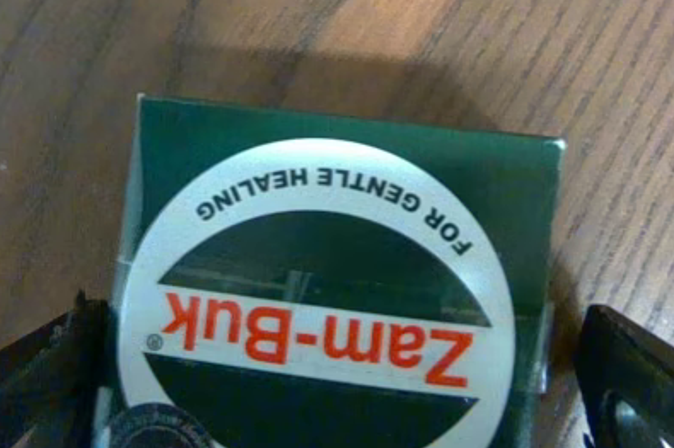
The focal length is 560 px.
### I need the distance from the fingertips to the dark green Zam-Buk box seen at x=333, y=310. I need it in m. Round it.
about 0.02 m

